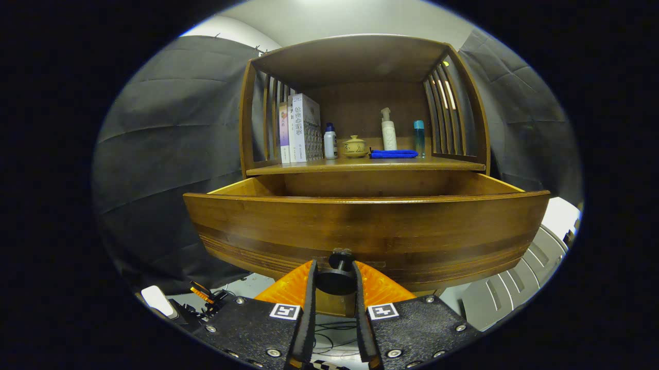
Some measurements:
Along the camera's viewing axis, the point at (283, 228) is 16 centimetres out.
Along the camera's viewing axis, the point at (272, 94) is 44 centimetres out.
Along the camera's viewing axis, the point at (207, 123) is 69 centimetres out.
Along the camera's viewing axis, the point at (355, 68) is 42 centimetres out.
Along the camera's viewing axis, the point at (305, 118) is 46 centimetres out.
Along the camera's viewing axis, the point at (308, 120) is 48 centimetres out.
